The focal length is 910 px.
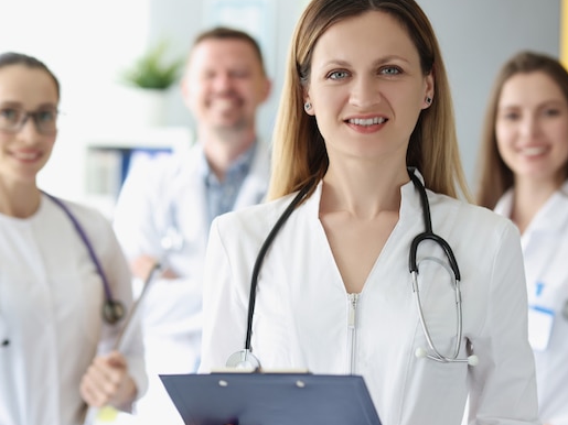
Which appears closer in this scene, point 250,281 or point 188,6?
point 250,281

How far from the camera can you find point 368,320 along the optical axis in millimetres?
1443

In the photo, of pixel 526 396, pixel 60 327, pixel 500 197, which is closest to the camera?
pixel 526 396

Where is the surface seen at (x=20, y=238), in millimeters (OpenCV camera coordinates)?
(-646, 64, 2226)

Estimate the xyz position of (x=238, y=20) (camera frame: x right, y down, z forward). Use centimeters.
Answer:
(-26, -109, 513)

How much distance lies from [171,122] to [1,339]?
3.29 meters

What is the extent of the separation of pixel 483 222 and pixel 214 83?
1.87 metres

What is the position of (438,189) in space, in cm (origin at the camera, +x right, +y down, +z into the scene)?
(28, -4, 164)

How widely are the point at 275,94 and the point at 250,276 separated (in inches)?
141

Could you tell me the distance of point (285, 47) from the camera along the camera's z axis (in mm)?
5075

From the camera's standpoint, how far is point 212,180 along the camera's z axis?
10.3 ft

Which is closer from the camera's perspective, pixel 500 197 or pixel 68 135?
pixel 500 197

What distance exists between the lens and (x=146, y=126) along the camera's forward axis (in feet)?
16.5

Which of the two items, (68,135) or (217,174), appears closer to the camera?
(217,174)

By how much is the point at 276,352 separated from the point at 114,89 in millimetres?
4268

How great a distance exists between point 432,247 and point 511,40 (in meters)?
2.86

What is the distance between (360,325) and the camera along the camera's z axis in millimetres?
1442

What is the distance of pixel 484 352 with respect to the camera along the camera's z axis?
147 centimetres

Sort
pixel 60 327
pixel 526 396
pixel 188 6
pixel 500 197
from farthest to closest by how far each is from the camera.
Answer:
pixel 188 6 → pixel 500 197 → pixel 60 327 → pixel 526 396

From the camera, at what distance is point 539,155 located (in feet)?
8.45

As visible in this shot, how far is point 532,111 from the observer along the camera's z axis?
8.52 feet

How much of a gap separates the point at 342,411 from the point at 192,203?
186cm

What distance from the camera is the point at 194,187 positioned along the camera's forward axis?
309cm
